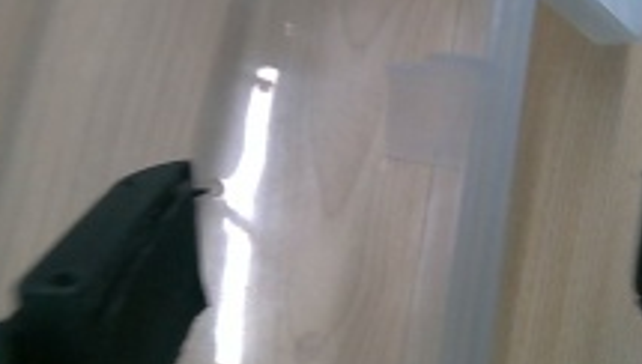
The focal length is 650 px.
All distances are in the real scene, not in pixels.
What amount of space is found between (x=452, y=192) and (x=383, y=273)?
1.34 inches

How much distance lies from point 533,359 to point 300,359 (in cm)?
7.2

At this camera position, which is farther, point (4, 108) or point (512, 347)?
point (4, 108)

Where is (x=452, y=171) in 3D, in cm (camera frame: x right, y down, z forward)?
(4.3, -0.3, 20.9)

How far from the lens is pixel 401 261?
0.207m

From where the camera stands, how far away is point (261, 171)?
0.214 m

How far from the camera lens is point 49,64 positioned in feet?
0.740

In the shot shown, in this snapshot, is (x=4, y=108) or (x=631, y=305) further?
(x=4, y=108)

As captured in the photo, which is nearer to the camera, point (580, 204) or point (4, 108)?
point (580, 204)

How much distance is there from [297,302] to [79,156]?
88mm

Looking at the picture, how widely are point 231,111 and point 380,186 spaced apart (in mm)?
56

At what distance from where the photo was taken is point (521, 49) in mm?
209

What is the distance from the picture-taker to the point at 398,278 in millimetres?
206

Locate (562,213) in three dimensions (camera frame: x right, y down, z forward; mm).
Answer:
(76, 10, 200)

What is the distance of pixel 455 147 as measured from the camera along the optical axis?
0.210 meters

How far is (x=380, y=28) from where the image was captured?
8.54 inches

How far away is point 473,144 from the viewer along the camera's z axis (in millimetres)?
208

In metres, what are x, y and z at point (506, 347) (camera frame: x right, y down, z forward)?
(0.057, 0.051, 0.197)

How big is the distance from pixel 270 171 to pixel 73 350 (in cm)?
14.9

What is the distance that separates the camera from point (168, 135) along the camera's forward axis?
8.61 inches

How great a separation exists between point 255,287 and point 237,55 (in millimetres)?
78
